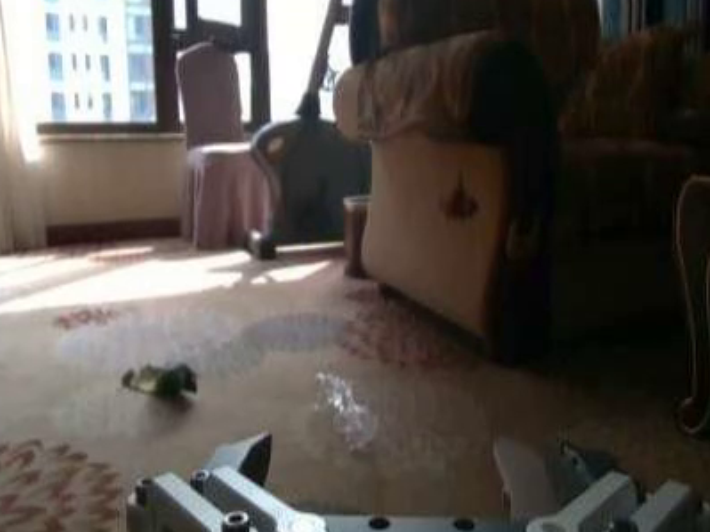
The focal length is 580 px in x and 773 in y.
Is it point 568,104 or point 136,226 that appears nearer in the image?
point 568,104

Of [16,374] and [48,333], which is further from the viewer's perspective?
[48,333]

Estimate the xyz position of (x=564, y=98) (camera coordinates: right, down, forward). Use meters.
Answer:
(0.793, -0.472, 2.130)

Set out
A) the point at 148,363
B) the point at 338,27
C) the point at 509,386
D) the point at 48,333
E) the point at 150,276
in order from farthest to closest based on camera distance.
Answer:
the point at 338,27 > the point at 150,276 > the point at 48,333 > the point at 148,363 > the point at 509,386

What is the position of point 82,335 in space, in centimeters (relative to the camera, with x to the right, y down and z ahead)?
(-85.1, 16.3, 184.4)

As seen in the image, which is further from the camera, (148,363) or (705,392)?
(148,363)

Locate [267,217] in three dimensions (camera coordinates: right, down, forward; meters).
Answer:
(-0.451, -0.190, 3.052)

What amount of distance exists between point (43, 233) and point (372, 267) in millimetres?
2130

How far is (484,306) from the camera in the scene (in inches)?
60.34

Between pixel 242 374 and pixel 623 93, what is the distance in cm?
144.2

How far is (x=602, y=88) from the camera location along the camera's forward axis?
2.02 m

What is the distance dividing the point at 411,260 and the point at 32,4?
8.747 feet

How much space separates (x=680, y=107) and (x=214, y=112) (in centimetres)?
260.1

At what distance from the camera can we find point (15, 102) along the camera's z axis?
3189 mm

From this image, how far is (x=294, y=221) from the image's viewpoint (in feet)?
10.03

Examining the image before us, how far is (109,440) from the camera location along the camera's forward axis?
4.010 feet

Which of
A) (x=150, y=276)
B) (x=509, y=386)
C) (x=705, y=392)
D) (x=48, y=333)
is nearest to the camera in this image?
(x=705, y=392)

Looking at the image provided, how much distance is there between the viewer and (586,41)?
89.41 inches

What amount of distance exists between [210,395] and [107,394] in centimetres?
26.0

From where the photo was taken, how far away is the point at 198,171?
321.4 cm

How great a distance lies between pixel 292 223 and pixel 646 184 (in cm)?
186.0

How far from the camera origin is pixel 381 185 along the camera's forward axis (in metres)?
2.14

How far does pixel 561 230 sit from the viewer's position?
1.53 metres
